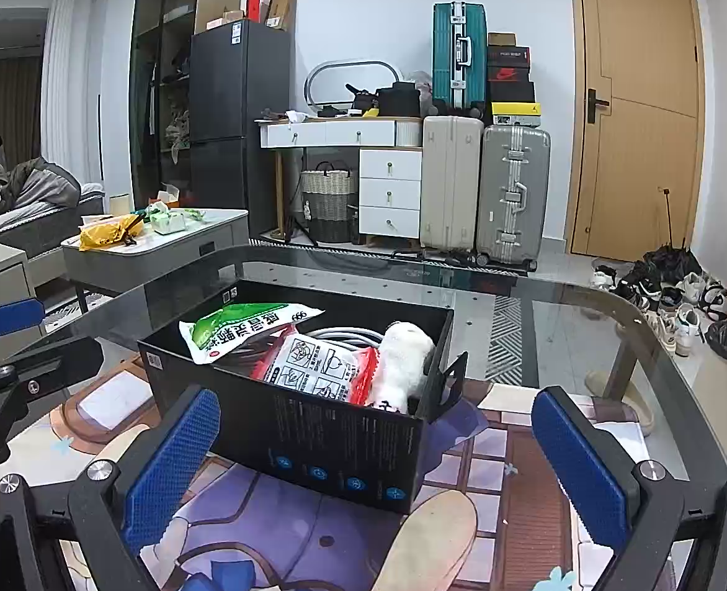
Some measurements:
Please identify which of the point at (392, 110) and the point at (488, 380) is nearest the camera. Comparing how far the point at (392, 110) and the point at (488, 380) are from the camera, the nearer is the point at (488, 380).
Please identify which of the point at (650, 367) and the point at (520, 213) is nearest the camera. Comparing how far the point at (650, 367) and the point at (520, 213) are from the camera, the nearer is the point at (650, 367).
Please identify which of the point at (602, 327) and the point at (120, 435) is nearest the camera. Comparing how far the point at (602, 327) and the point at (120, 435) are from the camera, the nearer is the point at (120, 435).
I want to know how far the point at (488, 380) is from the point at (120, 435). The real-world distance between the point at (488, 380) and the point at (120, 435) is approximately 30.9 cm.
Please report the distance between the lens and the point at (391, 275). The camera's distance to the point at (391, 275) comes out to 58.7 cm.
I want to know how far the point at (650, 367) is from the point at (391, 275). The distance separating the point at (650, 367) and the point at (391, 275) is roughly 39.1 cm.
